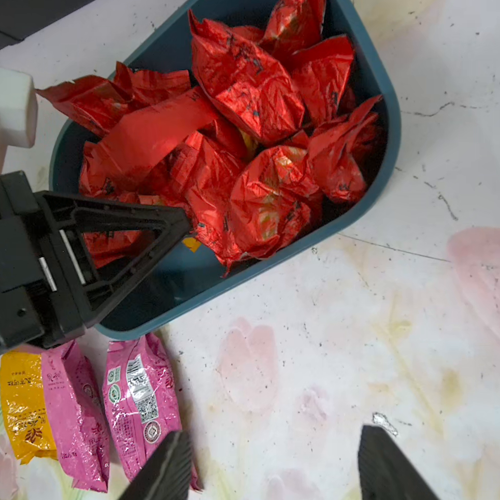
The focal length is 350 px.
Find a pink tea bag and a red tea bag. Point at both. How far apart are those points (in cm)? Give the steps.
Pink tea bag: at (139, 388), depth: about 28.2 cm
Red tea bag: at (246, 82), depth: about 20.6 cm
Difference across the image: about 21.8 cm
Depth difference = 28.2 - 20.6 = 7.6 cm
Straight-line distance = sqrt(difference across the image^2 + depth difference^2) = sqrt(21.8^2 + 7.6^2) = 23.1 cm
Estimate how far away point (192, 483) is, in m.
0.28
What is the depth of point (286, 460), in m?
0.25
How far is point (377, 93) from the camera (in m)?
0.17
